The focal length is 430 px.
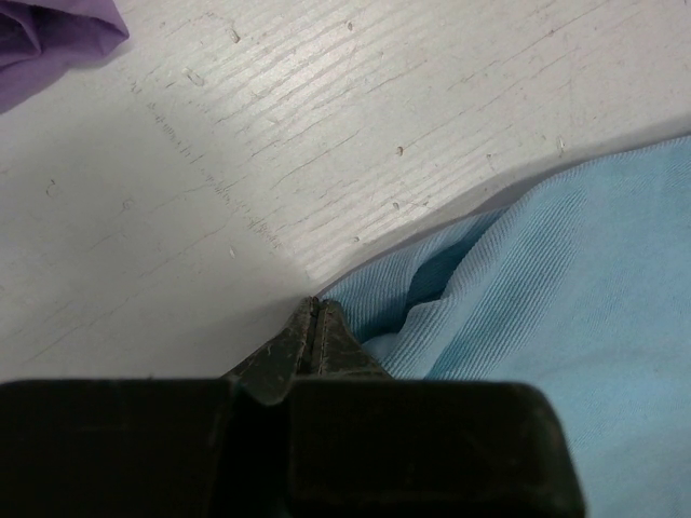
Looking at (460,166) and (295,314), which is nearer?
(295,314)

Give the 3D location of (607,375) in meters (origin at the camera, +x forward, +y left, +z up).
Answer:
(0.191, -0.123, -0.051)

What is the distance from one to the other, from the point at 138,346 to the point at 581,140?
0.178 metres

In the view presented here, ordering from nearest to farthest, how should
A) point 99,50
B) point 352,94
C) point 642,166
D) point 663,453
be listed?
point 99,50 < point 352,94 < point 642,166 < point 663,453

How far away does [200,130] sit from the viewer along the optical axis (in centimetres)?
12.5

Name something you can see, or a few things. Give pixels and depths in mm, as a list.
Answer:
- blue cloth (583, 270): 167 mm
- lilac cloth (43, 32): 104 mm

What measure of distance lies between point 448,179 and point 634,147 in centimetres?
8.6

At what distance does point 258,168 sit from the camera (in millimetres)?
132

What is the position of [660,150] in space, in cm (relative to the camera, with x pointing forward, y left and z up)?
(16.6, -12.8, 4.5)

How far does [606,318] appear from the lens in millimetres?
180

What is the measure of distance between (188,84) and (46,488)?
11.5 centimetres

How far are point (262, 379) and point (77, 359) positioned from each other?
0.086m

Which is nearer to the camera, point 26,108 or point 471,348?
point 26,108

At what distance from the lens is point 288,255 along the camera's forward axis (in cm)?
14.2

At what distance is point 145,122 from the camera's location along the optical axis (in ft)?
0.394

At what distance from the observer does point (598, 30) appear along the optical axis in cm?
15.4

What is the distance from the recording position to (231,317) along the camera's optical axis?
142 millimetres

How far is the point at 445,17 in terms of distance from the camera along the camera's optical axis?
0.137 metres
